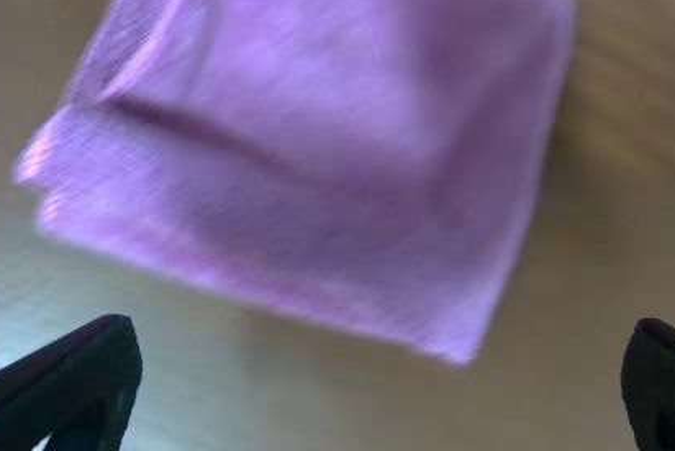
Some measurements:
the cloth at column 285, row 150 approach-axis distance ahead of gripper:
8.5 centimeters
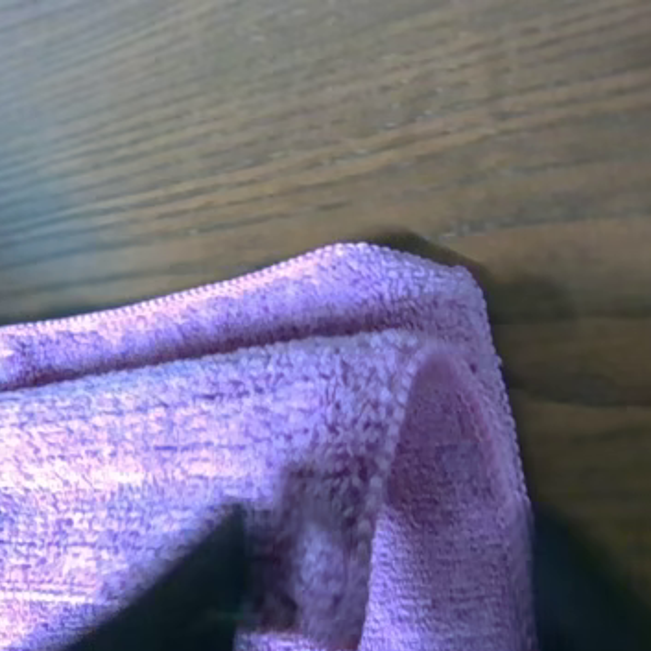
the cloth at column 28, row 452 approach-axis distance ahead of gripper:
4.9 centimeters
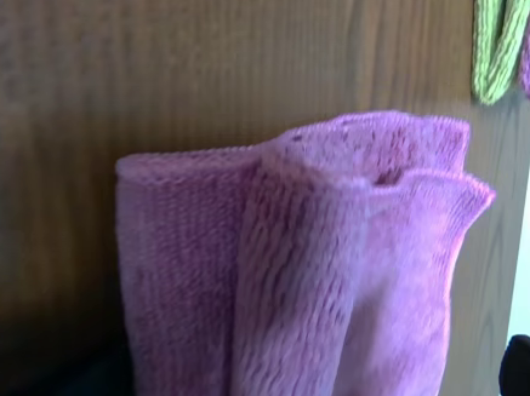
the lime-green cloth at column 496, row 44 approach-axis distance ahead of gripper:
18.3 centimeters
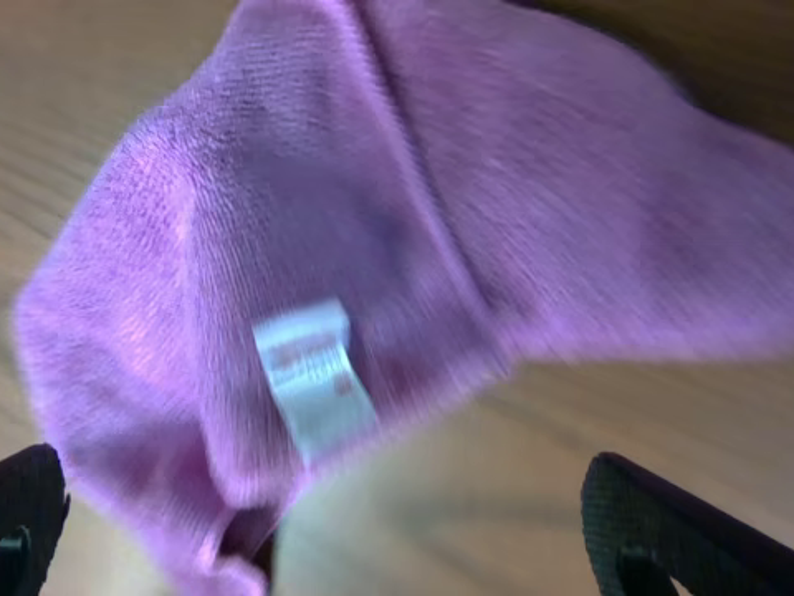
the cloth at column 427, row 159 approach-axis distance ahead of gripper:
8.5 centimeters
